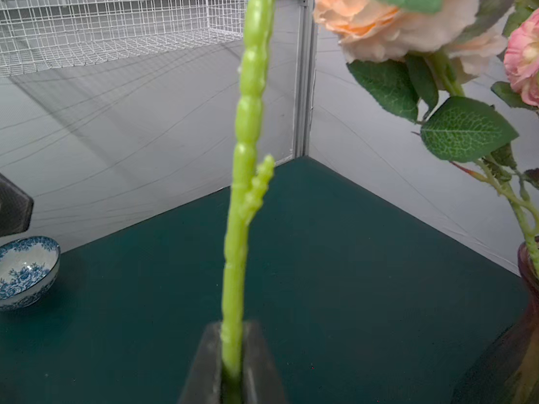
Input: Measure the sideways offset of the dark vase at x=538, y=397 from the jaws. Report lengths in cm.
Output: right: 25
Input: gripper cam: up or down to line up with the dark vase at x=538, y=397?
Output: down
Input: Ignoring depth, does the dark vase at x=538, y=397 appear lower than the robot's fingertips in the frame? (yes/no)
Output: Yes
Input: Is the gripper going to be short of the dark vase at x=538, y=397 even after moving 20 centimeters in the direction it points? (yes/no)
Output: No
